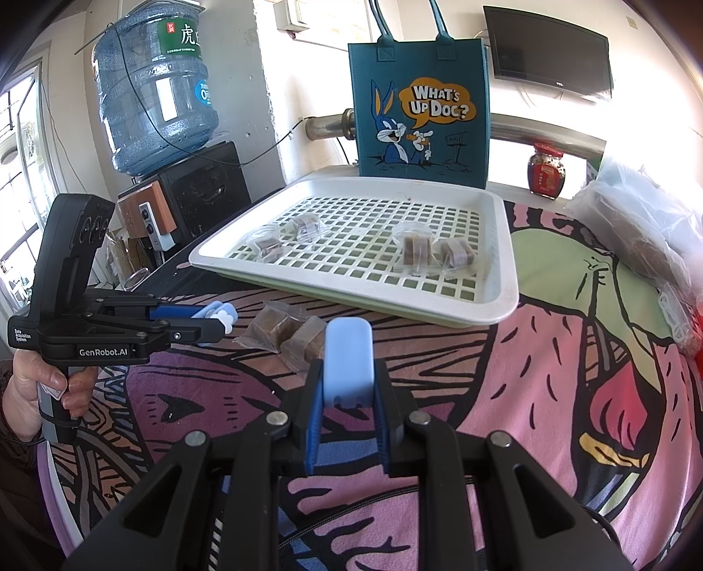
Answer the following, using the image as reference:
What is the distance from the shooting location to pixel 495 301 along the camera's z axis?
0.502 ft

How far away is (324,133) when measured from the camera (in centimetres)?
57.6

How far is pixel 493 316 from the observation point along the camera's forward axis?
0.144 m

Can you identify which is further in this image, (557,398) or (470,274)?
(470,274)

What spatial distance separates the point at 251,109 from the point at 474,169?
19.22 inches

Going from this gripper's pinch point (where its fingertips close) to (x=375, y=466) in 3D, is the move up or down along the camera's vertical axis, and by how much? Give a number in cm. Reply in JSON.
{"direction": "down", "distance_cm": 5.3}

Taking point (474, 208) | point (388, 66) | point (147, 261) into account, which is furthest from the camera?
point (147, 261)

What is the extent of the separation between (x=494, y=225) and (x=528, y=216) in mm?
138

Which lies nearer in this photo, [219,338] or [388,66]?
[219,338]

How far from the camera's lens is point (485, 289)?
0.197 metres

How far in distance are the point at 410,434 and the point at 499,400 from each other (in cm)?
10.0

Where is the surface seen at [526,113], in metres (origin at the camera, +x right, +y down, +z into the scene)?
(0.974, -0.999, 0.973)

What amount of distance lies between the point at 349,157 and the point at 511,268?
0.726 metres

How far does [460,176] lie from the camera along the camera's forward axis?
426 millimetres

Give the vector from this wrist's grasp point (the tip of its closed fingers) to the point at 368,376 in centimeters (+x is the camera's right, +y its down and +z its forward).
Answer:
(0.7, -0.5, -2.5)

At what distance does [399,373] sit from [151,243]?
53.9 centimetres

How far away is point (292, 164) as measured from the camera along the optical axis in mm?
573

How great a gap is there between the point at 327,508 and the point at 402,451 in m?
0.076

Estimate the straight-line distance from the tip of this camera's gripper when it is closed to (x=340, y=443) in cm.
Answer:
4.6

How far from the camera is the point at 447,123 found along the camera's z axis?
38.6 centimetres

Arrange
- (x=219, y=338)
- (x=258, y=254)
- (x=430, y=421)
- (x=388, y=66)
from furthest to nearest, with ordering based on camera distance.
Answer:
(x=388, y=66) > (x=258, y=254) > (x=219, y=338) > (x=430, y=421)

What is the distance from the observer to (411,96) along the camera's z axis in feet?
1.263

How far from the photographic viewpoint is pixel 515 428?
12.0cm

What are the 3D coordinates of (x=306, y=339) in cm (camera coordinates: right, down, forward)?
(-2.8, 2.8, 17.4)

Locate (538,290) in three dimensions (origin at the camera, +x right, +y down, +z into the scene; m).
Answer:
(0.176, -0.006, 0.206)

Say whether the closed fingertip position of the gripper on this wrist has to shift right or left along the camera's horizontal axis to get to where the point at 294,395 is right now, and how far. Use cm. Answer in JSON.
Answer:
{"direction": "left", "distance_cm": 2.1}
